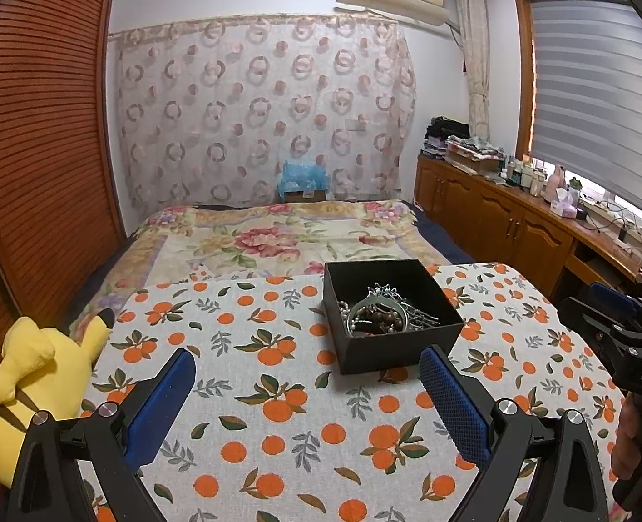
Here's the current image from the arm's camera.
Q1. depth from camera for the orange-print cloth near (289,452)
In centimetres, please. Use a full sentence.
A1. The orange-print cloth near (289,452) sits 19.2 centimeters from the camera.

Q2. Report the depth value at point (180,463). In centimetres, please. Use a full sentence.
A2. Seen from the camera, point (180,463) lies at a depth of 16.6 centimeters.

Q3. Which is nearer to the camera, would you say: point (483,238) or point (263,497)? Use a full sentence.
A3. Looking at point (483,238) and point (263,497), the camera sits closer to point (263,497).

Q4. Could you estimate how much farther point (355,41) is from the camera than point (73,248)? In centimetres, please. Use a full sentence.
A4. The additional distance from the camera to point (355,41), beyond point (73,248), is 92.9 centimeters.

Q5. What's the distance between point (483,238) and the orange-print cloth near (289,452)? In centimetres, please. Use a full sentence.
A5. The Euclidean distance from point (483,238) to the orange-print cloth near (289,452) measures 172.9 centimeters.

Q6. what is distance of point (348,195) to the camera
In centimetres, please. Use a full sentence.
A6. The range from the camera to point (348,195) is 218.1 centimeters.

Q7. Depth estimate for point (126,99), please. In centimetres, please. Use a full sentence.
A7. Seen from the camera, point (126,99) lies at a depth of 144.7 centimeters.

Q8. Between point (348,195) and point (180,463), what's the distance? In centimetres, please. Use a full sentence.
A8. Going straight from point (348,195) to point (180,463) covers 215.7 centimeters.

